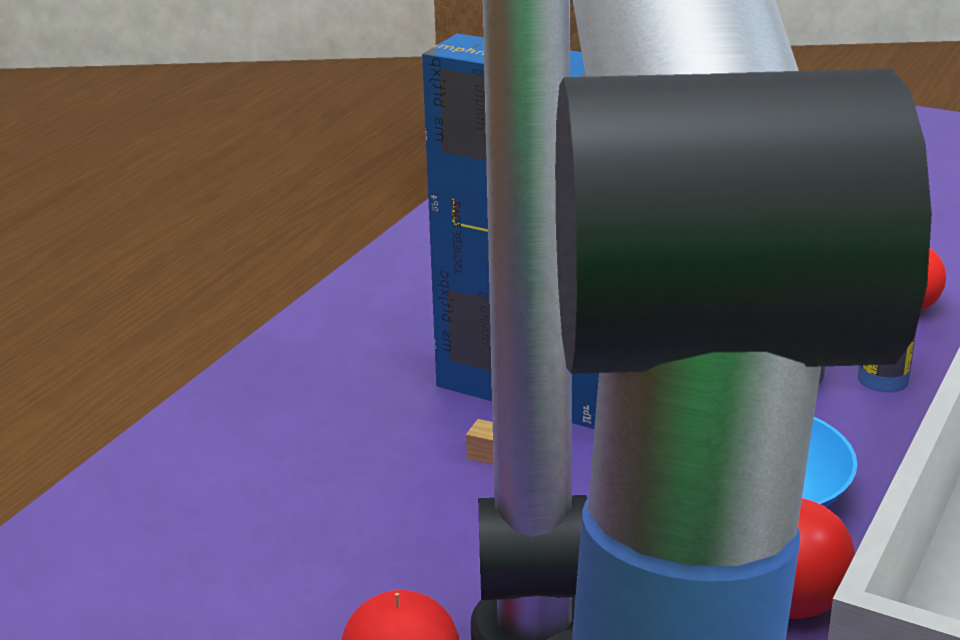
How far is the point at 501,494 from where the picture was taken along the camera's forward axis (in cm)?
86.5

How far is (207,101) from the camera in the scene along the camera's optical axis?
3.627 m

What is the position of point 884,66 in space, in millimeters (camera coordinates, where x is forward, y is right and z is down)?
(3748, 1061, -665)

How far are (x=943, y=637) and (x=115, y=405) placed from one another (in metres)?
1.815

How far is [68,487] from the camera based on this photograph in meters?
1.116

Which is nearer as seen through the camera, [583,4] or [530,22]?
[583,4]

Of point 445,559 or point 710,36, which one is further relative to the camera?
point 445,559

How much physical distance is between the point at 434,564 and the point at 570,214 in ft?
2.509

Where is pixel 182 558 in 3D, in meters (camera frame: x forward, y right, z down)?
(1.036, -0.216, 0.173)

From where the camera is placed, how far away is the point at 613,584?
31.8cm

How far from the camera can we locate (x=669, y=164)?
274 mm

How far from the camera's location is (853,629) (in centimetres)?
80.4

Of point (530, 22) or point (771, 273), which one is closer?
point (771, 273)

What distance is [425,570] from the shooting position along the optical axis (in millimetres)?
1018

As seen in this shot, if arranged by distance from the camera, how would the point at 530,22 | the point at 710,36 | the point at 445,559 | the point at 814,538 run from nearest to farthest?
1. the point at 710,36
2. the point at 530,22
3. the point at 814,538
4. the point at 445,559

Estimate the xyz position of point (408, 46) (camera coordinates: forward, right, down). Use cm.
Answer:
(388.4, -19.4, -74.3)

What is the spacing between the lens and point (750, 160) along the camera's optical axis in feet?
0.899

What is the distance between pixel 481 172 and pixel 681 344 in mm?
836

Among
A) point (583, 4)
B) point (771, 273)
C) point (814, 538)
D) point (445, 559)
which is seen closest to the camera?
point (771, 273)

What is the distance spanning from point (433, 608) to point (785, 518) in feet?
1.961

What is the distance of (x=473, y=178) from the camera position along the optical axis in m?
1.117

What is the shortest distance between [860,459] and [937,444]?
7.25 inches

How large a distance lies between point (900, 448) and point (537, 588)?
40.6cm
